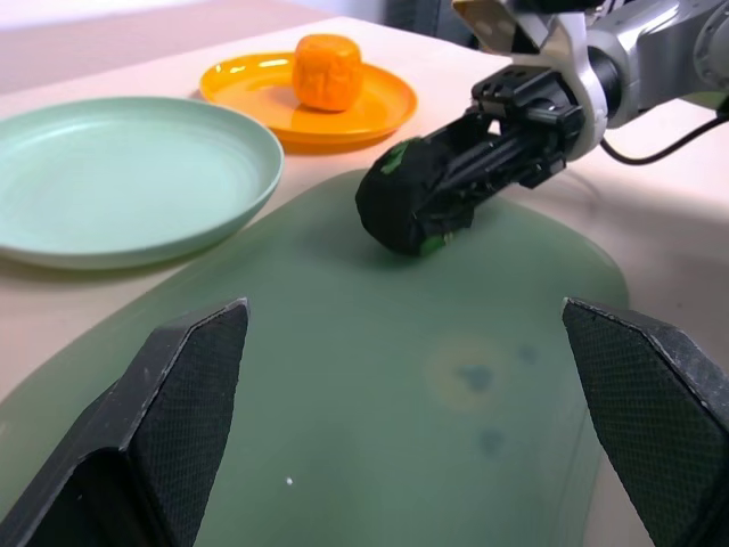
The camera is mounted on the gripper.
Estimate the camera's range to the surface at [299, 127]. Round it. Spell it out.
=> Thirty-eight centimetres
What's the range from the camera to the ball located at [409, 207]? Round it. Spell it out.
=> Twenty-three centimetres
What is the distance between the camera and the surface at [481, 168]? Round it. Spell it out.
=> Twenty-three centimetres
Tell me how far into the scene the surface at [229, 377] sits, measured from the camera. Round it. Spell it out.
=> Nine centimetres
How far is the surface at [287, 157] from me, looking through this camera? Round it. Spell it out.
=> Thirty-five centimetres
